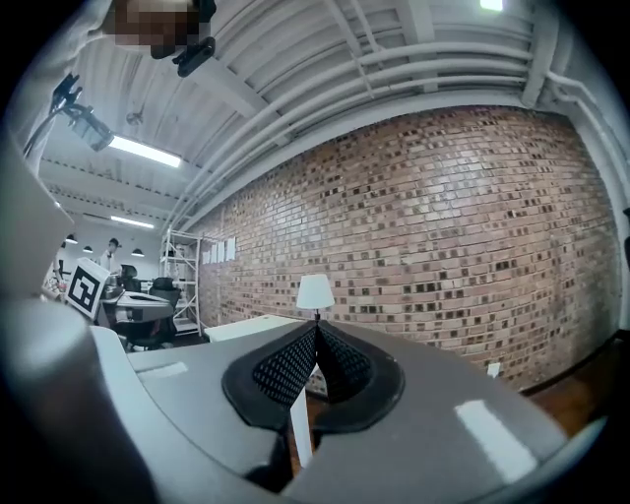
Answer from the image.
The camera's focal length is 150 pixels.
**Question:** Which one is farther, camera-wise: the spot at pixel (222, 208) or the spot at pixel (368, 185)?
**Answer:** The spot at pixel (222, 208) lies farther out.

**Question:** i need the depth for the spot at pixel (369, 272)
**Answer:** Somewhere near 0.92m.

**Question:** Checking: how far is the spot at pixel (207, 206) from my camera right now?
**Answer:** 2.53m from the camera.

